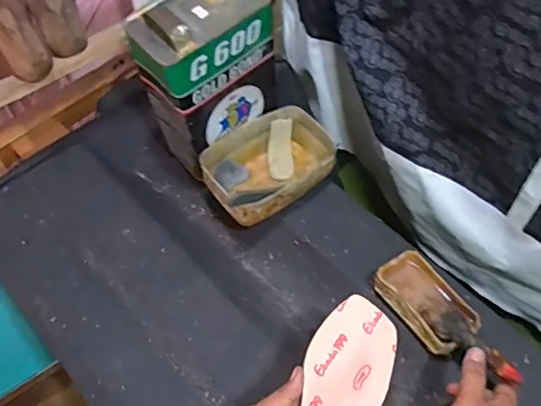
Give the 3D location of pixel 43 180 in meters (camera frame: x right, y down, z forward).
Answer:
(-0.371, -0.034, 0.839)

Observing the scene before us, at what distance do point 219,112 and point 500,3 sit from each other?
360 mm

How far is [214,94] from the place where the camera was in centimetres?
70.0

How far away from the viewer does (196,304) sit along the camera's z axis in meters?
0.697

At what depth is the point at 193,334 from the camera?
670mm

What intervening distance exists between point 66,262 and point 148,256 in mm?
121

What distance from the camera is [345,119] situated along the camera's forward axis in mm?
1093

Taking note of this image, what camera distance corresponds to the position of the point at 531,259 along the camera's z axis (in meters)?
0.817

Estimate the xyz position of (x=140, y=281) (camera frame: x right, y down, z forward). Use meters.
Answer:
(-0.186, 0.113, 0.724)

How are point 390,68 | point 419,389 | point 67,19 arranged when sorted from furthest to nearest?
point 390,68 > point 67,19 > point 419,389

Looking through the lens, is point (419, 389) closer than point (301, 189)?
Yes

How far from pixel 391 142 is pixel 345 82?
0.706 ft

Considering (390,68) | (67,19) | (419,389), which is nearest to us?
(419,389)

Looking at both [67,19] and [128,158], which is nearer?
[67,19]

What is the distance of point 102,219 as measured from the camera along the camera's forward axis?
784mm

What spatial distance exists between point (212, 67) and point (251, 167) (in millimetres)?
190

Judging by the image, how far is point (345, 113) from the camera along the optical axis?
109.1 cm

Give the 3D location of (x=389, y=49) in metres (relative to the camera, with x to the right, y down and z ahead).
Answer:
(0.181, -0.233, 0.845)

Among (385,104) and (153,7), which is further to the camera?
(385,104)

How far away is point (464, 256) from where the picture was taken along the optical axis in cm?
95.4

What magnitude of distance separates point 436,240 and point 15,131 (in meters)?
0.779

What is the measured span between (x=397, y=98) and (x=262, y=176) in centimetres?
25.1

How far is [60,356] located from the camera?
0.656 metres
